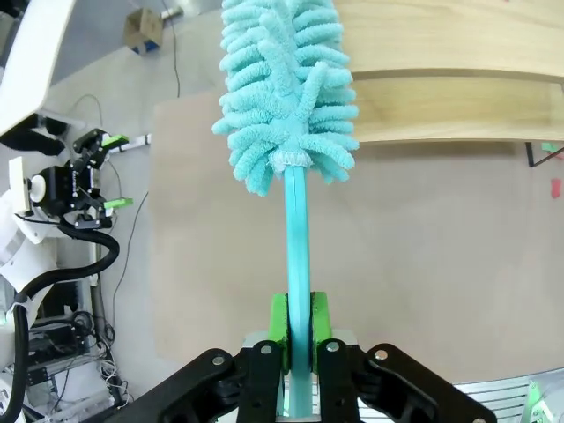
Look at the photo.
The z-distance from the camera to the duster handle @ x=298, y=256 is one hundred twenty-six millimetres.
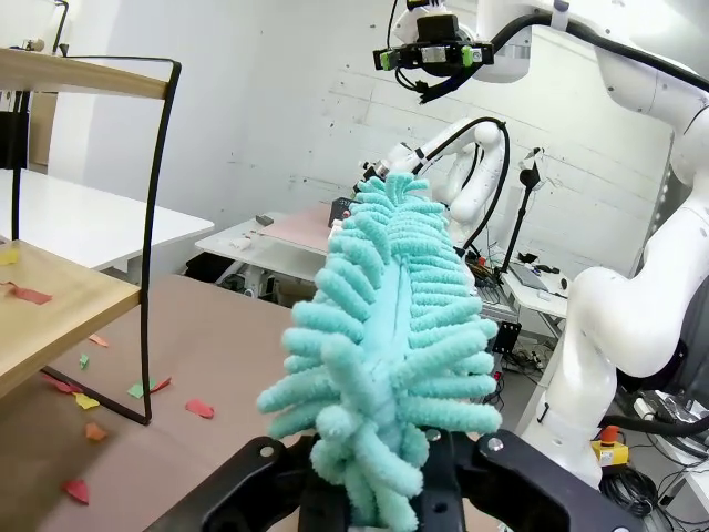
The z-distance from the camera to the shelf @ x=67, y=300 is two hundred sixty-seven millimetres.
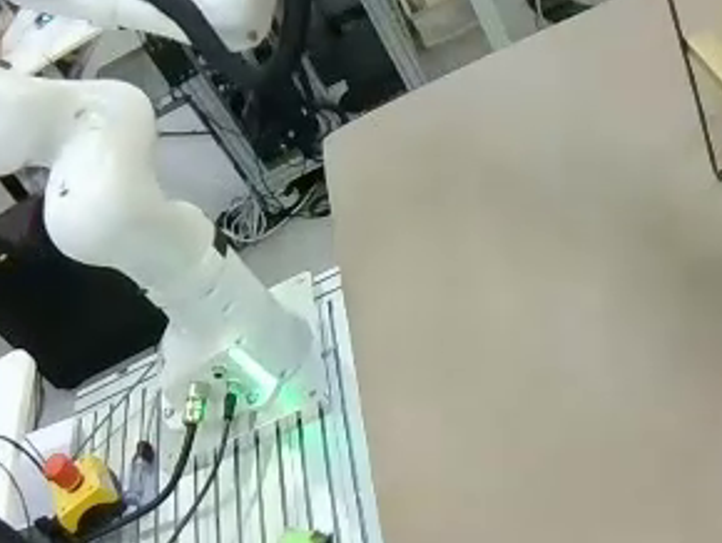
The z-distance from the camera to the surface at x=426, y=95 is one thousand one hundred forty-four millimetres.
